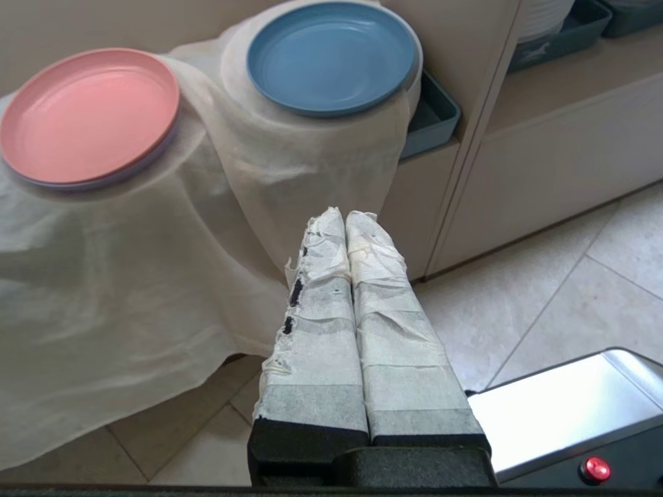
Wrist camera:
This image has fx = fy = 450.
Say how far the point at (646, 394) is from the point at (254, 121). Give it in millimeters. Format: JSON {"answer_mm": 577}
If I drew a straight line from the point at (296, 200) to the point at (174, 357), how long would it be? Give it in millimeters. Format: JSON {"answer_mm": 227}
how far away is the point at (254, 121) from the camera in this shot
Give it in millimeters. Format: JSON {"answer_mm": 496}
What's the as-the-crow-flies distance from the point at (604, 438) to the point at (288, 201)? Give it in millimeters. Format: JSON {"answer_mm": 467}
Quick one: depth of the point at (604, 438)? Give it in millimeters. Format: JSON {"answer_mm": 544}
Find the distance between the point at (288, 201) and the camera. Give it in millimeters. Format: JSON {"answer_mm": 516}
